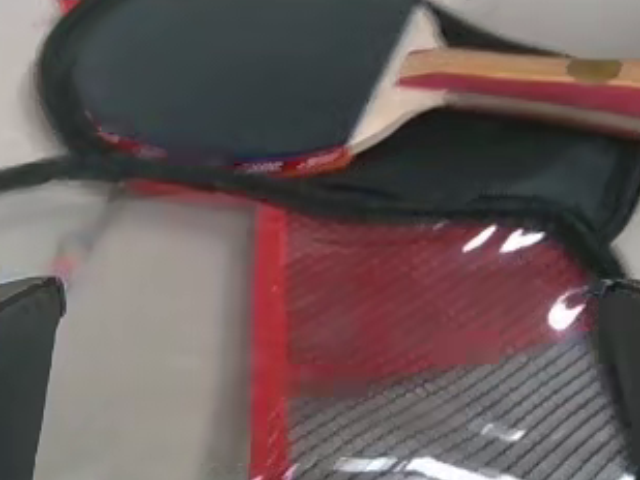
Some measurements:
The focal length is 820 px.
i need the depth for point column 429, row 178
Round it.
The scene depth at point column 429, row 178 is 30 centimeters.
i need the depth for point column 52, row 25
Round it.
The scene depth at point column 52, row 25 is 40 centimeters.
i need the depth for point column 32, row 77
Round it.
The scene depth at point column 32, row 77 is 37 centimeters.
